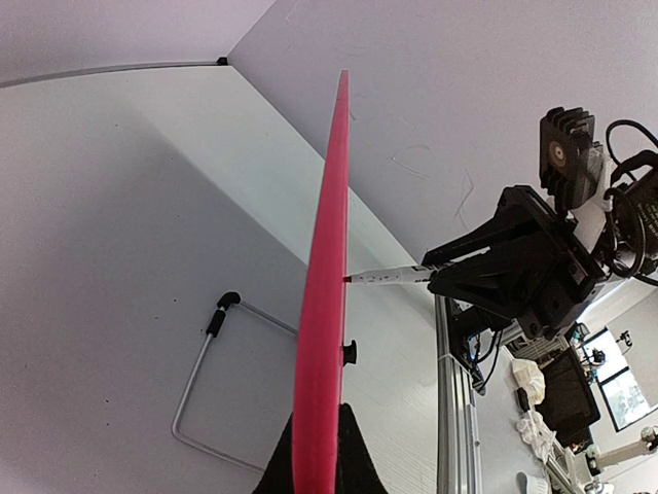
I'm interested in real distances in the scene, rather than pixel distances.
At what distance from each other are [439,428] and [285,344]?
0.313 metres

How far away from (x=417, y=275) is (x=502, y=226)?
68mm

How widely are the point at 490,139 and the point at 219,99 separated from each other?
1.822ft

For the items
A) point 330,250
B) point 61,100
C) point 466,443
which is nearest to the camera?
point 330,250

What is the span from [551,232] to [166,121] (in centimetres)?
44.8

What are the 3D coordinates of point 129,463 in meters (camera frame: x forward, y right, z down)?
(0.175, -0.125, 0.146)

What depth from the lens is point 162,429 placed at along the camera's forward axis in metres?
0.208

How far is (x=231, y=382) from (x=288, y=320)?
11.3 cm

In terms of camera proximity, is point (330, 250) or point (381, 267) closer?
point (330, 250)

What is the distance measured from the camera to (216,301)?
31.9cm

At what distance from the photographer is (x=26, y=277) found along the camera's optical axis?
0.191m

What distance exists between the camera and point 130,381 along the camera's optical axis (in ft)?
0.697

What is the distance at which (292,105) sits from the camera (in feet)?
2.492

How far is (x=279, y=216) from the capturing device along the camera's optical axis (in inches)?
19.23

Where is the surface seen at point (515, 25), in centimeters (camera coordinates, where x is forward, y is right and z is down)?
(55.0, 40.8, -44.7)

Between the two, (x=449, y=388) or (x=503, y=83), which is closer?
(x=449, y=388)

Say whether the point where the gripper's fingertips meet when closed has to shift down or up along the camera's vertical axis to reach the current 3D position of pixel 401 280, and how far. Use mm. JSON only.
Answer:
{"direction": "up", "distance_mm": 29}

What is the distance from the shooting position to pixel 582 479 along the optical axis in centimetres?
71.0

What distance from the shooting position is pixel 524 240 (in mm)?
194

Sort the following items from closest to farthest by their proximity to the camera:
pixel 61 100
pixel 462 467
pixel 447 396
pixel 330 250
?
1. pixel 330 250
2. pixel 61 100
3. pixel 462 467
4. pixel 447 396

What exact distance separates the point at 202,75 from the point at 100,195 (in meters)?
0.394

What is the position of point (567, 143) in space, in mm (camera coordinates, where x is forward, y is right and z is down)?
(148, 131, -52)

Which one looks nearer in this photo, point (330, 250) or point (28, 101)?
point (330, 250)

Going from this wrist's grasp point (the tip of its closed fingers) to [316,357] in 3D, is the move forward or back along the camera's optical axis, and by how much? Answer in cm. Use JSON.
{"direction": "back", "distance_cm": 4.1}

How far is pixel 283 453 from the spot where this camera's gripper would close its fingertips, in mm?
25

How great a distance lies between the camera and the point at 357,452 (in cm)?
7.2

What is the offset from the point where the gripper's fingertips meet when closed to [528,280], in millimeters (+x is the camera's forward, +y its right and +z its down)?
(108, 139, -27)
